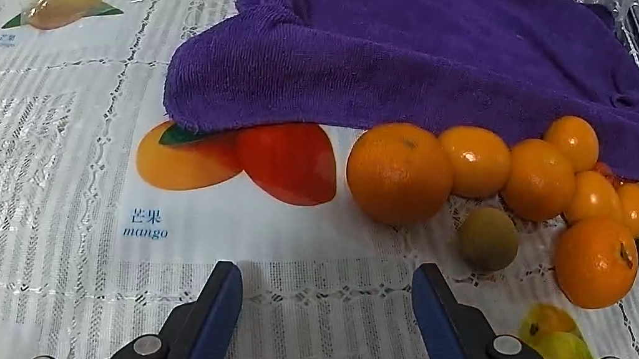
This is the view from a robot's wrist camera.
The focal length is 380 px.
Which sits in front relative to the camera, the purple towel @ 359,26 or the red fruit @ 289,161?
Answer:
red fruit
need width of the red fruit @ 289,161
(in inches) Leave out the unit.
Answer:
1.5
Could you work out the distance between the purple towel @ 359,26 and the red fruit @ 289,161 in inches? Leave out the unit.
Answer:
4.7
